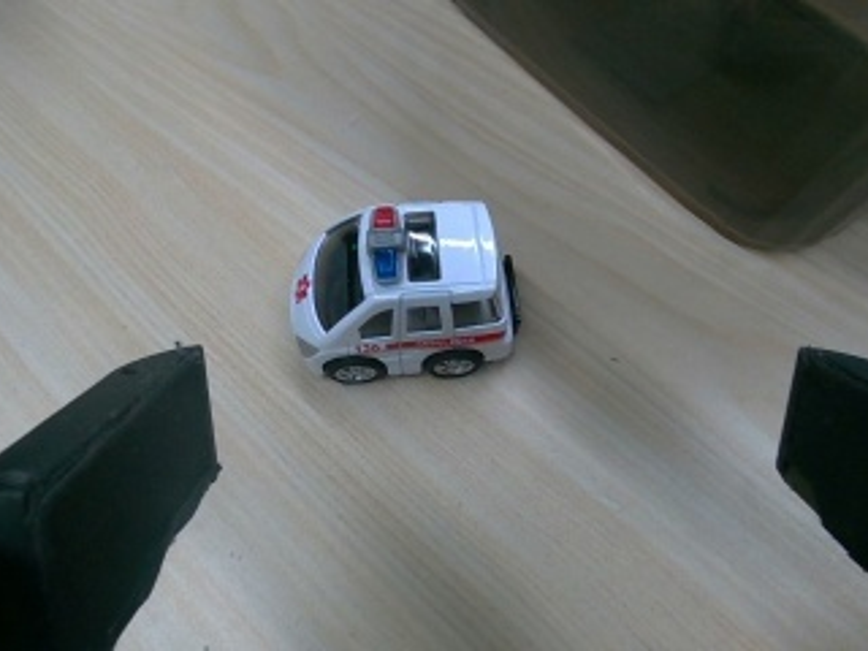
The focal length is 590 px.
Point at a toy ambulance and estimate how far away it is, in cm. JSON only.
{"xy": [408, 291], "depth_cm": 14.5}
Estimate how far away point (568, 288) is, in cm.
18.9
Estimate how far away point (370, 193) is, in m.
0.205
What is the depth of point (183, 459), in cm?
7.6
